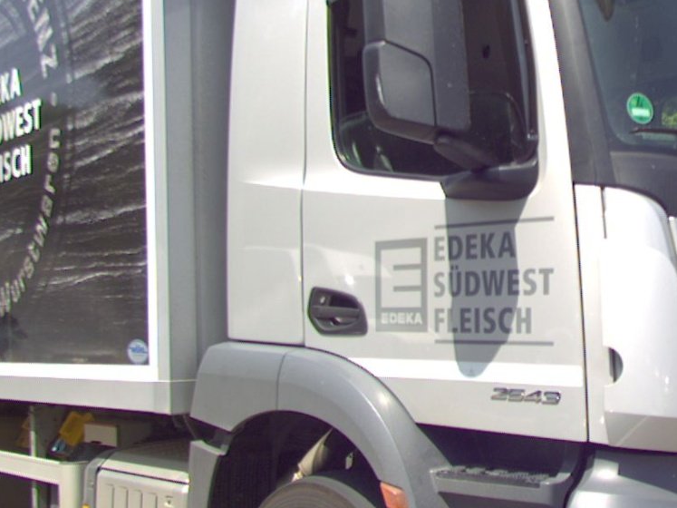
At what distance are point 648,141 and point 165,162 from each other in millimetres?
2188

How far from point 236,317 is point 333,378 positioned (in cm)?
84

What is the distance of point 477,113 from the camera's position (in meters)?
4.43

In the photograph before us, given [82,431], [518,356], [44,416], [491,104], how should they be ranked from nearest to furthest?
[518,356], [491,104], [82,431], [44,416]

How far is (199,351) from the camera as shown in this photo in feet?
11.8

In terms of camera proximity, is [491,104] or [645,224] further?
[491,104]

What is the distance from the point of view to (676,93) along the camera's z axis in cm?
227

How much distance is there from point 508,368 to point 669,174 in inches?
26.5

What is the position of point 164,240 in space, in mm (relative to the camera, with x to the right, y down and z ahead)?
(-671, -43, 3849)

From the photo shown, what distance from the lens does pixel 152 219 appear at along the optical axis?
369 centimetres

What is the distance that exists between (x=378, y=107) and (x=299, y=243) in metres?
0.61

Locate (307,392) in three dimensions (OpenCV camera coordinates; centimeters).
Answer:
(-9, 43, 294)

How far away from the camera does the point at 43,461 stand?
6.48m

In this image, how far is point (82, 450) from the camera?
5394 millimetres

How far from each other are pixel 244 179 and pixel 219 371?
0.68m

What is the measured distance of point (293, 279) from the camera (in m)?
3.22

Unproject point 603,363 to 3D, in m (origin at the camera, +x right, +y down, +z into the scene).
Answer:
(0.69, 0.27, 2.27)

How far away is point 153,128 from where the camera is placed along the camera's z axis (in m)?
3.78

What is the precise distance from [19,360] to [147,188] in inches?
52.2

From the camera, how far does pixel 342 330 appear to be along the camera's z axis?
302cm

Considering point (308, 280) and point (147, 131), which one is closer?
point (308, 280)

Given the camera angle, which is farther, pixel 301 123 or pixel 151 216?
pixel 151 216

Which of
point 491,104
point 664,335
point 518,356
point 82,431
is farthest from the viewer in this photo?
point 82,431
